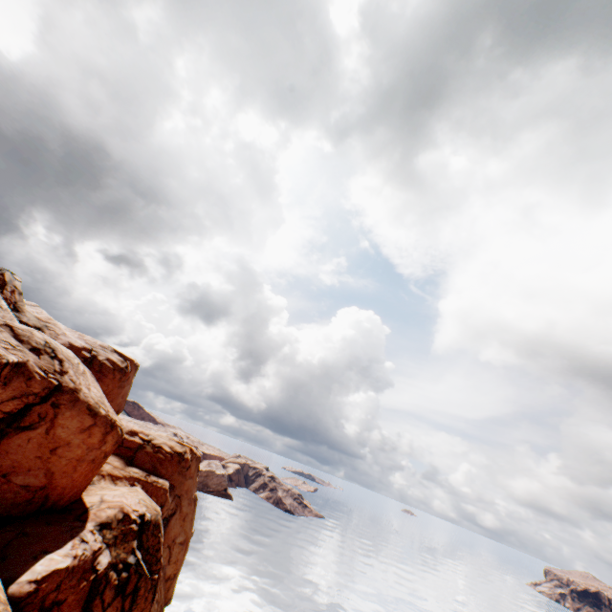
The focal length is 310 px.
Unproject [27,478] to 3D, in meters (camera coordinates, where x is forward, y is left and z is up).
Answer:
(23.72, 21.61, -13.38)

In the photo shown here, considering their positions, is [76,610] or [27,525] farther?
[27,525]

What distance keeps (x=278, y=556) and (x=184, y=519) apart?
1725 inches

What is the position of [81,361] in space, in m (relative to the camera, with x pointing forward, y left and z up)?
(32.75, 24.00, -5.99)

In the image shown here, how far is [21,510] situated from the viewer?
23562 millimetres

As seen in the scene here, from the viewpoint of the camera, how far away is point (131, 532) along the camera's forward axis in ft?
85.0

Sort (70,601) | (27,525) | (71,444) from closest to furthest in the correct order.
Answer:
(70,601)
(27,525)
(71,444)

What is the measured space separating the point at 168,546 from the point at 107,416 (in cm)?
2644

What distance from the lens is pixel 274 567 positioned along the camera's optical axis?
68.6 metres

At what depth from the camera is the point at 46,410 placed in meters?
24.9

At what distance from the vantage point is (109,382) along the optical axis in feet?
115

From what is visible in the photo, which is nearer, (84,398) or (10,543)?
(10,543)

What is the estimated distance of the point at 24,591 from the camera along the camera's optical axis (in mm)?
17781

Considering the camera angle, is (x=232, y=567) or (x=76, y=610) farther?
(x=232, y=567)

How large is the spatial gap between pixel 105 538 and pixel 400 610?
78768 mm

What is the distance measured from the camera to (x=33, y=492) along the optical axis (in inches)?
944

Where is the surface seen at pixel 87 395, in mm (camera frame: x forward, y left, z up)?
(28000, 19994, -8181)

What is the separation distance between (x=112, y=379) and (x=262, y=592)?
2003 inches

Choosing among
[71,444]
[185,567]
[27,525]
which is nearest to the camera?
[27,525]

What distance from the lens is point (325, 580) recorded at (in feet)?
235

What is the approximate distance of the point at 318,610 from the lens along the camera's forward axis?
187 ft

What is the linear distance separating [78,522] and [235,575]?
1925 inches

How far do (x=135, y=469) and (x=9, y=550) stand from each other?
20.8 meters
